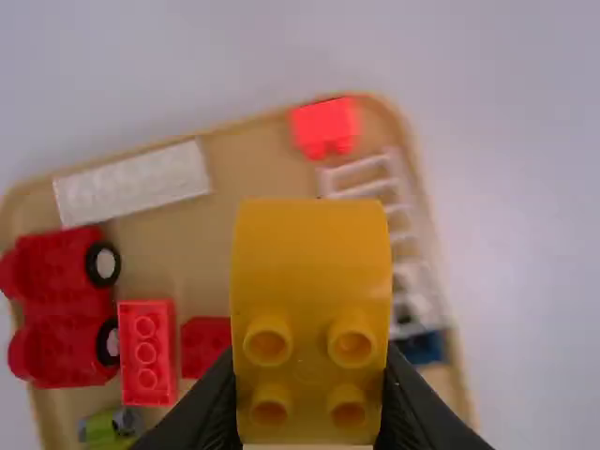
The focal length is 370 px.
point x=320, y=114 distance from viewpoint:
18 cm
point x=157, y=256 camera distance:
23 cm
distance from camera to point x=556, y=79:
20 cm
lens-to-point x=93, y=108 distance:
23 cm
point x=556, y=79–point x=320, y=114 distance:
14 cm
